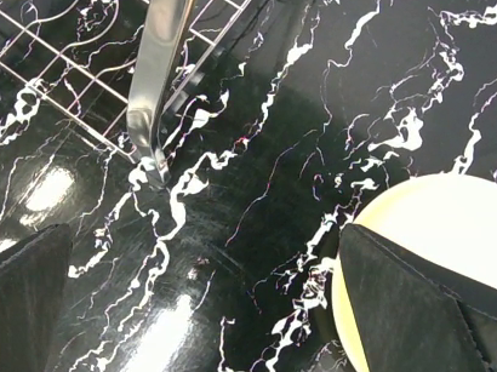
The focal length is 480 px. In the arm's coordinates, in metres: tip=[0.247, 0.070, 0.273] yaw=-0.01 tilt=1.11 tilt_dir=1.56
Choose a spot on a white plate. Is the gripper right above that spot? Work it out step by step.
White plate: at (467, 223)
Where the gripper would land: (206, 269)
Offset right in the image: about 0.220 m
Offset up in the image: about 0.036 m
Image right, in the arm's axes = (cos(yaw), sin(yaw)) = (cos(-0.01), sin(-0.01)) = (1.000, -0.010)
Image up, in the arm's axes = (-sin(yaw), cos(yaw)) = (0.010, 1.000)
Move = offset right * image right + offset up * image up = 0.220 * (1.000, -0.010) + 0.036 * (0.010, 1.000) = (0.220, 0.034) m
New position = tip + move = (0.247, 0.070) + (0.220, 0.034) = (0.467, 0.104) m
Length of the move = sqrt(0.220^2 + 0.034^2) = 0.223 m
Lined up (within 0.02 m)? 0.223 >= 0.02, so no
